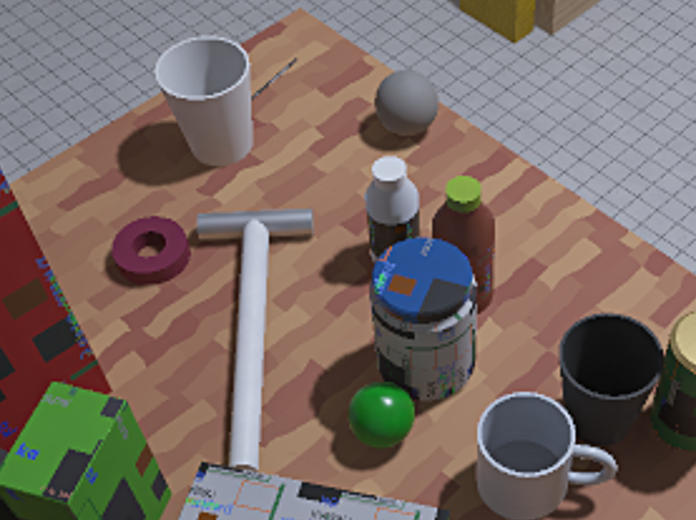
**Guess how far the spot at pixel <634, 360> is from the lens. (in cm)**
Approximately 89.1 cm

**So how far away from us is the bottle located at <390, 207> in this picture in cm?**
Approximately 98.2 cm

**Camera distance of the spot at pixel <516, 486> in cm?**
Approximately 82.1 cm

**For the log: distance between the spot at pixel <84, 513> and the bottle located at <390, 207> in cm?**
Approximately 38.1 cm

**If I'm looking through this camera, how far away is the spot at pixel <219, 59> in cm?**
Approximately 114.0 cm

